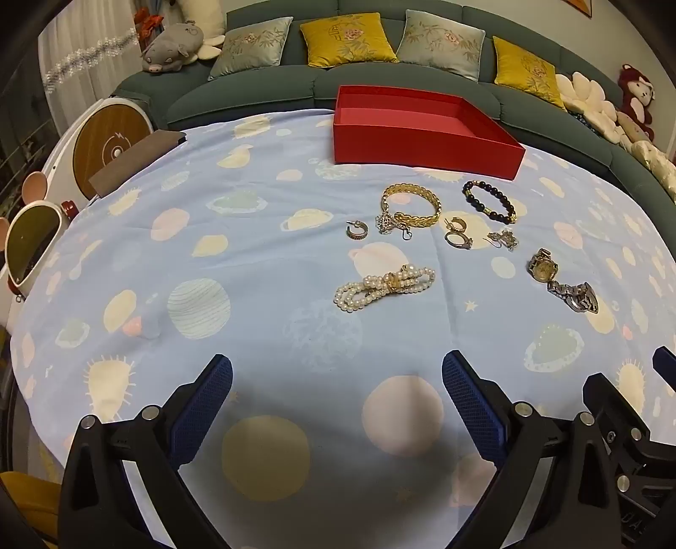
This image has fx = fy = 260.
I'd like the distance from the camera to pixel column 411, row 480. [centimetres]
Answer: 10.7cm.
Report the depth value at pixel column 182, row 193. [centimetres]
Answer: 26.8cm.
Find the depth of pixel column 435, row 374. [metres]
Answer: 0.143m.
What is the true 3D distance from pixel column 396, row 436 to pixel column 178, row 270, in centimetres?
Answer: 20.7cm.
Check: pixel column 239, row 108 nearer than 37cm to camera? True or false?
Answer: False.
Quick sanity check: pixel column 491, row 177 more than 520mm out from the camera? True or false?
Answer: False.
